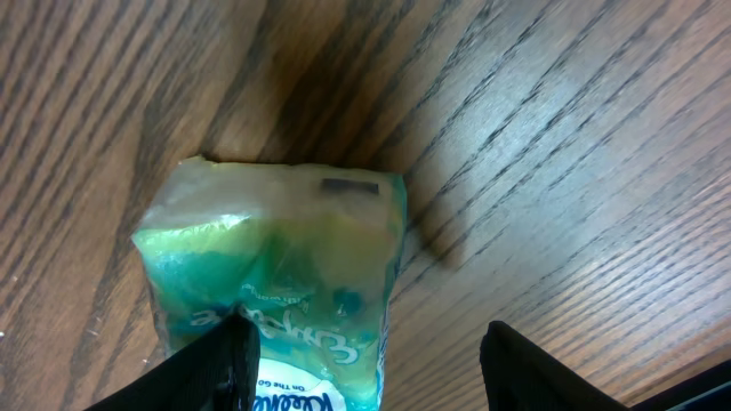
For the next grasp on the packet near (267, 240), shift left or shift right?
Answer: Left.
